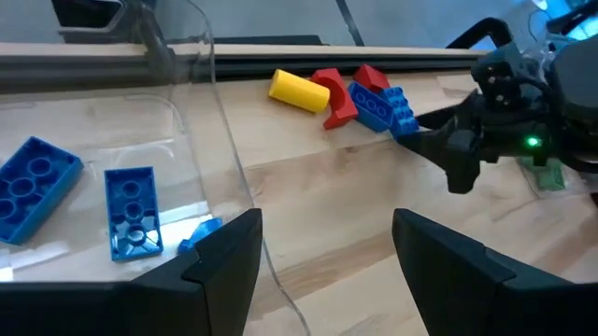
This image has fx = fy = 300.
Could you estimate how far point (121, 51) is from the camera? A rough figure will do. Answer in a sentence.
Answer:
Measured from the camera, point (121, 51) is 252 mm away.
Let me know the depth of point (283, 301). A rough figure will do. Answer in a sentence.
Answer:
From where the picture was taken, point (283, 301) is about 264 mm away.
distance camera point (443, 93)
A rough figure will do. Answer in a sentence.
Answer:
Point (443, 93) is at a depth of 475 mm.
